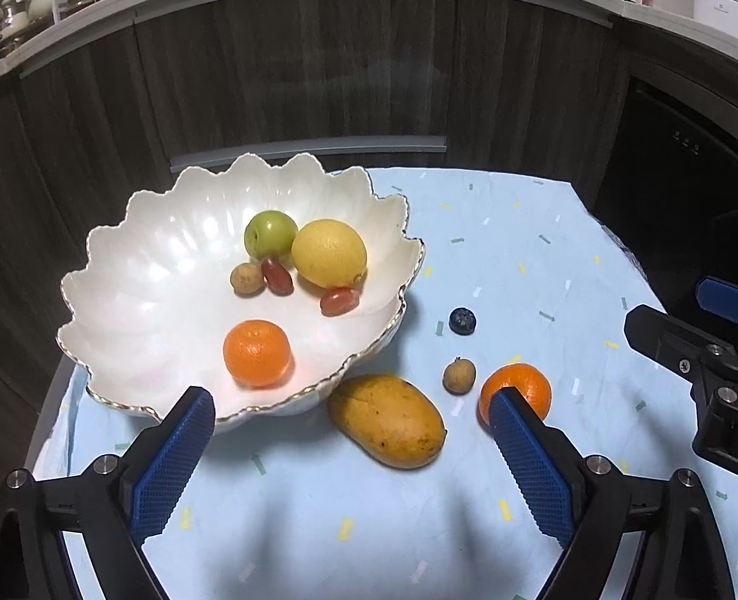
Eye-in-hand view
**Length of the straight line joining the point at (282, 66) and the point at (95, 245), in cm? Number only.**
47.8

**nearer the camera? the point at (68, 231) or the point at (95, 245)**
point at (95, 245)

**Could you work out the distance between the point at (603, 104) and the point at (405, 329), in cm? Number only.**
74.7

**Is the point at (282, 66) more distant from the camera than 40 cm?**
Yes

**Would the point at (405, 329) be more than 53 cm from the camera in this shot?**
No

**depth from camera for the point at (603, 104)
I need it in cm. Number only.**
59.4

